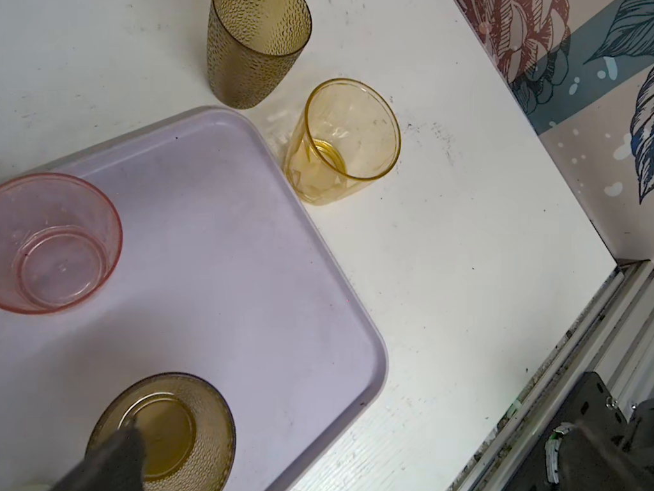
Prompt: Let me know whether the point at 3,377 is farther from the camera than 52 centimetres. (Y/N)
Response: N

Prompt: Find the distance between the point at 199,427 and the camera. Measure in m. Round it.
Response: 0.31 metres

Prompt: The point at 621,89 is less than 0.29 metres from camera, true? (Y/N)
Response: N

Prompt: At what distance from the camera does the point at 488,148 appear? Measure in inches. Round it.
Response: 20 inches

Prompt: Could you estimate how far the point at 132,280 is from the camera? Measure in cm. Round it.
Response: 33 centimetres

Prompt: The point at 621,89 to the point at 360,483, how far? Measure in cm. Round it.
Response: 51 centimetres

